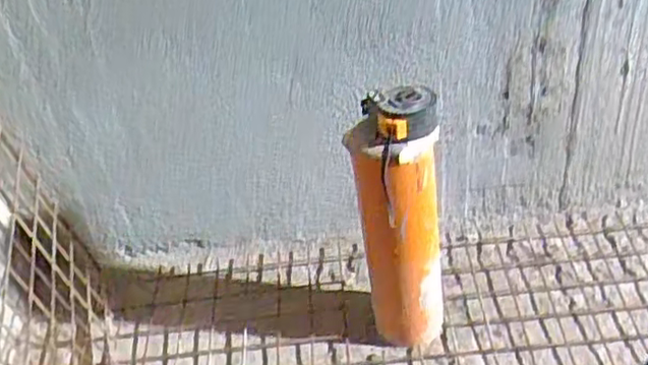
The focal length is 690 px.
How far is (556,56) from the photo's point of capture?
1.03 metres

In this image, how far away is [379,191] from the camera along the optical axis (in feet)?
2.78

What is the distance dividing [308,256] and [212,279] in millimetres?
172

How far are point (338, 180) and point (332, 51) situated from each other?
0.788 feet

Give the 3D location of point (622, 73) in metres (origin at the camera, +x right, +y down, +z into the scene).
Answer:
(0.456, -0.167, 1.062)

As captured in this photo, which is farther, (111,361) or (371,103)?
(111,361)

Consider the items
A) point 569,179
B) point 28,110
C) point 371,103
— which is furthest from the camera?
point 569,179

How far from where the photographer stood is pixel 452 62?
3.404ft

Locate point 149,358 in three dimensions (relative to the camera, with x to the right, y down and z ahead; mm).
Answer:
(-272, 274, 1080)

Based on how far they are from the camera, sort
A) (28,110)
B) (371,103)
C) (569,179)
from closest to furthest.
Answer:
1. (371,103)
2. (28,110)
3. (569,179)

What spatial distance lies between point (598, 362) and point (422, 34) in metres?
0.54

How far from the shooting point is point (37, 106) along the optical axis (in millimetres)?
1063

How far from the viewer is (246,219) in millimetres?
1221

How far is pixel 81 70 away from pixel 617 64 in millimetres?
815

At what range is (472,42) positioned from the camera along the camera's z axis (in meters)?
1.02

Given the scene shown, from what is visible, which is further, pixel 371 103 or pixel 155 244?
pixel 155 244

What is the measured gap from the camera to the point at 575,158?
114.9 centimetres

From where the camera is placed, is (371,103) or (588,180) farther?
(588,180)

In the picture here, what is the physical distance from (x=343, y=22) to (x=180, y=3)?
0.24m

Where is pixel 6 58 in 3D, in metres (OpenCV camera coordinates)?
(-0.461, -0.180, 1.004)

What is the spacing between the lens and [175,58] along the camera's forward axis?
108.1cm

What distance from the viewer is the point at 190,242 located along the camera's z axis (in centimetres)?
122.1

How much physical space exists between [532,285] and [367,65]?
0.44m
